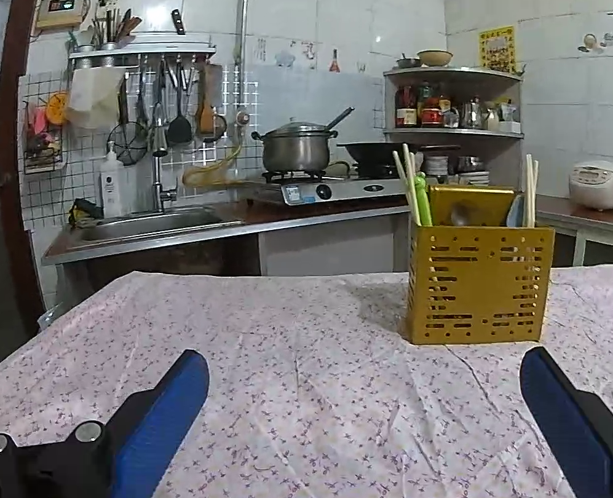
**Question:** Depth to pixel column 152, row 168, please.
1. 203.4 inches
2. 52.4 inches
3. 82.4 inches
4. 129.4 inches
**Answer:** 2

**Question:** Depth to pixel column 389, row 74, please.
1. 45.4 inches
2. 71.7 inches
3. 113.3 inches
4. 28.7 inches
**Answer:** 2

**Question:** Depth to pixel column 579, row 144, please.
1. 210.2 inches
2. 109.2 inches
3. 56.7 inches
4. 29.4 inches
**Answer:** 3

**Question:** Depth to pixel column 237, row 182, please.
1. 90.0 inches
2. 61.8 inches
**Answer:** 2

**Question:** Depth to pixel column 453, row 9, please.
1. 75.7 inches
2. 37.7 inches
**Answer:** 1

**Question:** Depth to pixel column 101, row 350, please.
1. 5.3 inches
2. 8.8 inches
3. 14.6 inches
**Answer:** 3

